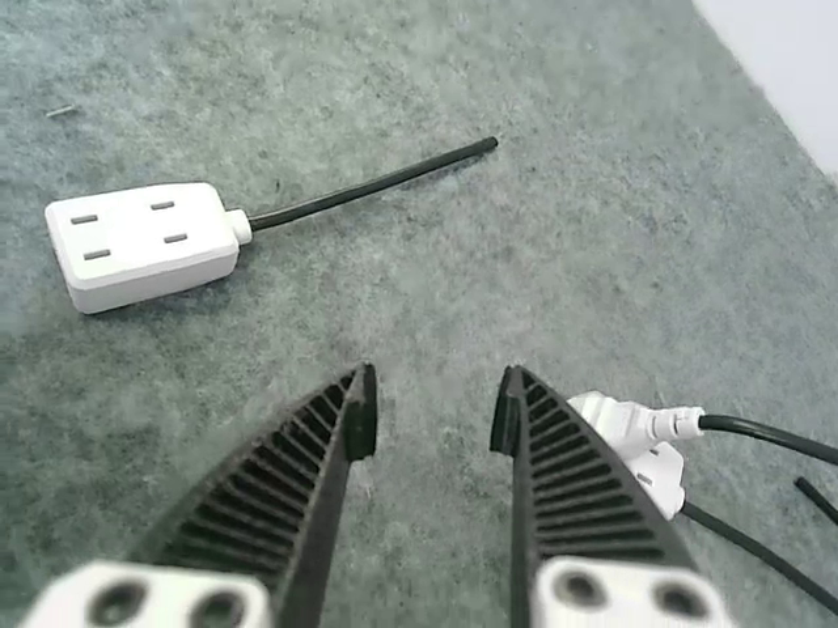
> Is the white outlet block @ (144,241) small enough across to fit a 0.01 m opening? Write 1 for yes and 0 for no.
0
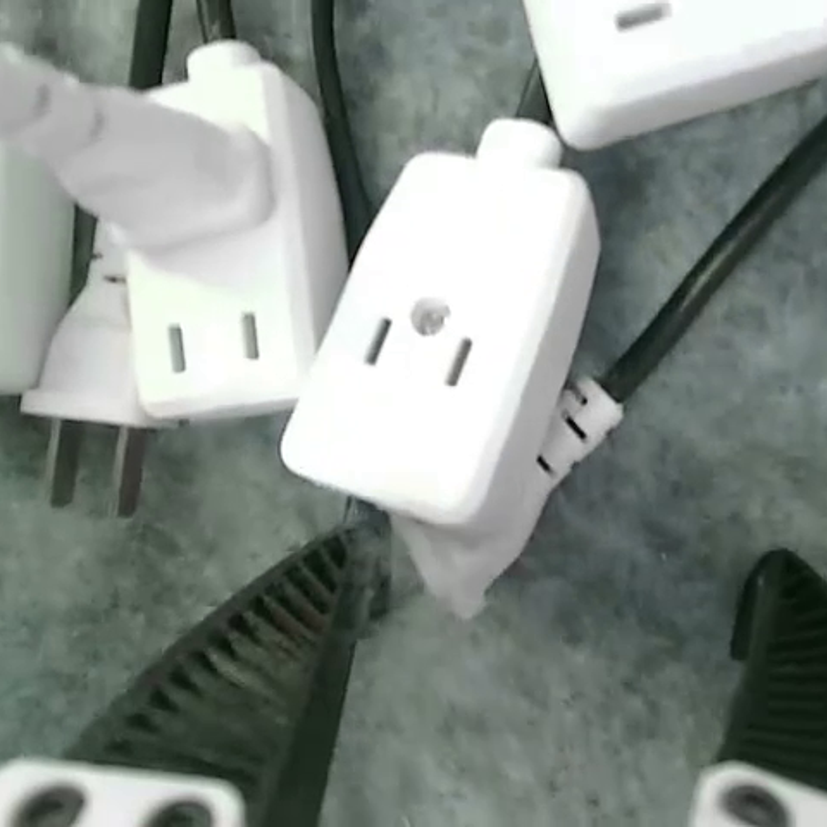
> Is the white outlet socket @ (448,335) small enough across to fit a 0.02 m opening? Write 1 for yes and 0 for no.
0
